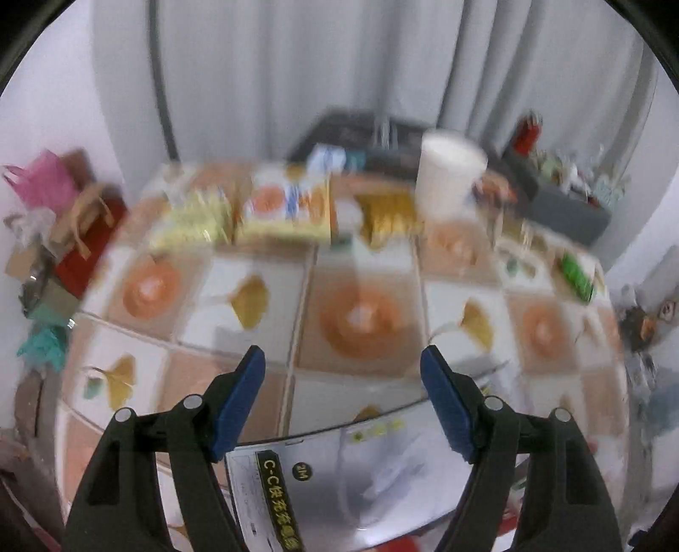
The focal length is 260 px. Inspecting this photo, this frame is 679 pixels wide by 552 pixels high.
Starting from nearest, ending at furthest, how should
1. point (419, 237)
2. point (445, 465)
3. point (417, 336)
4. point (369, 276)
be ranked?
point (445, 465) < point (417, 336) < point (369, 276) < point (419, 237)

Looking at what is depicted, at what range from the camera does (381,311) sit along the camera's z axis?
0.728ft

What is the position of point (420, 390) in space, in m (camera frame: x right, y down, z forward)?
(0.065, 0.082, 0.182)

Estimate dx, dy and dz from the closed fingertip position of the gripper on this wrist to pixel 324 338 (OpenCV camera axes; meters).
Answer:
(-0.009, 0.009, 0.073)

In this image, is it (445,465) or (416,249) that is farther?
(416,249)

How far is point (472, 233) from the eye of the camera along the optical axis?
0.974ft

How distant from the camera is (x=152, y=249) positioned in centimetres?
25.4

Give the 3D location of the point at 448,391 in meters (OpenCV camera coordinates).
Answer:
(0.040, 0.039, 0.082)

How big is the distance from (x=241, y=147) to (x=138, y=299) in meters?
0.828

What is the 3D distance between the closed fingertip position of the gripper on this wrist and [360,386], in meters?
0.068

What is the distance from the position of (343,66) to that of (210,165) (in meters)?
0.591

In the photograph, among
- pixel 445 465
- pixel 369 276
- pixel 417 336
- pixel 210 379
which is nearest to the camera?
pixel 445 465

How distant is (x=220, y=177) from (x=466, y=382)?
38.6cm

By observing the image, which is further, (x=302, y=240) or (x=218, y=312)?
(x=302, y=240)

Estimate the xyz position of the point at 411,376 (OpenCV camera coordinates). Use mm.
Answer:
(58, 72, 188)

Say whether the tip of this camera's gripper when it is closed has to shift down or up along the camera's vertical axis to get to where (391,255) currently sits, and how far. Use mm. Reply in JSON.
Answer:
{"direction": "up", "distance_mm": 63}

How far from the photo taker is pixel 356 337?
20.6cm

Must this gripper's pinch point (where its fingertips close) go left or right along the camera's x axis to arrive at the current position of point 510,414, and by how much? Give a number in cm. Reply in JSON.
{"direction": "right", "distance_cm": 5.6}

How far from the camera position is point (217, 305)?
221 mm

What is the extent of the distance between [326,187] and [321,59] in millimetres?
650

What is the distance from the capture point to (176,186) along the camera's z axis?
0.331 meters

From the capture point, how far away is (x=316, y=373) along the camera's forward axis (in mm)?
187

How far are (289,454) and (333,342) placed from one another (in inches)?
3.63

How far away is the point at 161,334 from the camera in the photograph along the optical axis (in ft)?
0.652

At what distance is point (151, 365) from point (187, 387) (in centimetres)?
4.3

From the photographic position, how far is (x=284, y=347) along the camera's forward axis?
0.197 meters

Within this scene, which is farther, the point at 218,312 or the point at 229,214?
the point at 229,214
